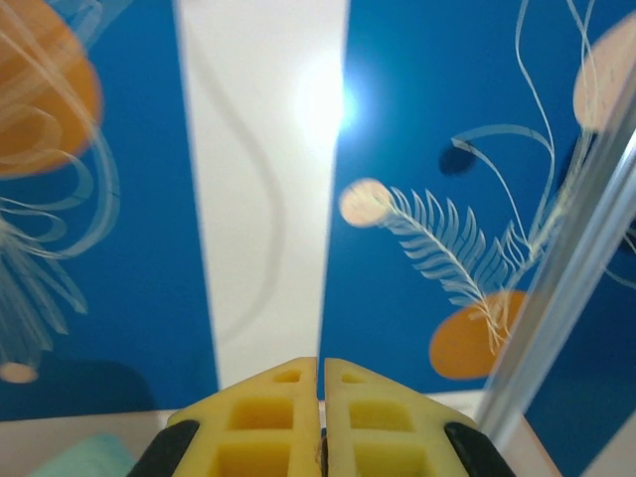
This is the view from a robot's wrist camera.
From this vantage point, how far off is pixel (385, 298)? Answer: 449 mm
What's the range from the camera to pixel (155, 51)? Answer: 291 mm
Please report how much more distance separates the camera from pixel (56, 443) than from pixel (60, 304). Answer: 118 mm
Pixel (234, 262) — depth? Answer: 400 mm
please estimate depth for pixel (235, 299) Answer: 425 mm
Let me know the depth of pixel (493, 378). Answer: 551 mm
